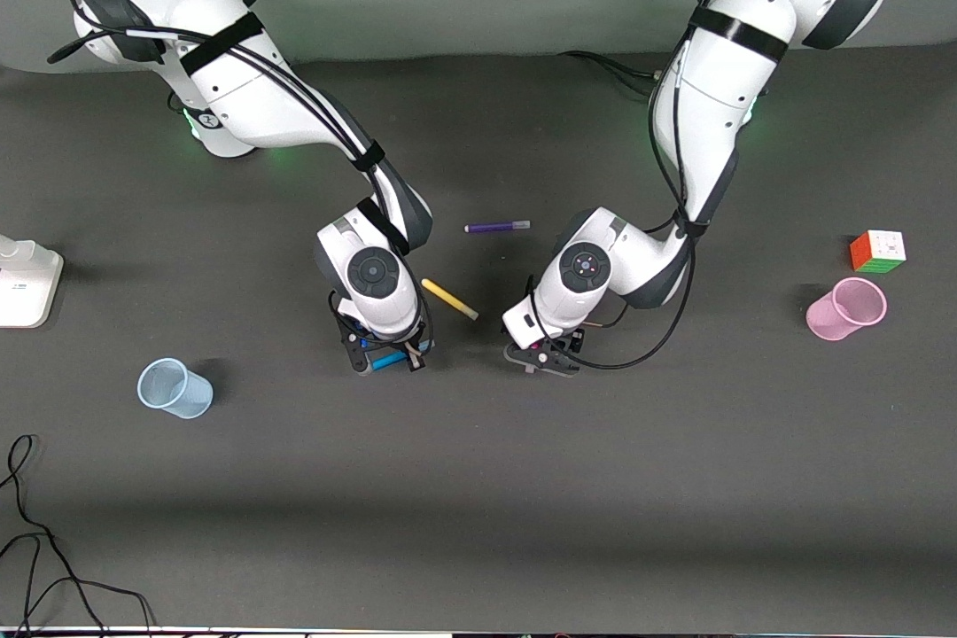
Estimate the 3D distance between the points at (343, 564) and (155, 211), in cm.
82.4
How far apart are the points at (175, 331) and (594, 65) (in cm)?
106.7
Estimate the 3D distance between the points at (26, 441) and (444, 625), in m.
0.826
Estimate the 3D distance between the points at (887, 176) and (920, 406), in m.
0.477
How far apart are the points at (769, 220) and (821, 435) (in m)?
0.428
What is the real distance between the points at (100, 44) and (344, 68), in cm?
54.2
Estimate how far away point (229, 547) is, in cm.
98.6
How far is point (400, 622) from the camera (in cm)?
93.6
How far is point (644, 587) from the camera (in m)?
0.938
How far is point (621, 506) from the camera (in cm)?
98.4
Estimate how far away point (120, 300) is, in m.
1.158
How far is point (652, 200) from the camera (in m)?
1.183
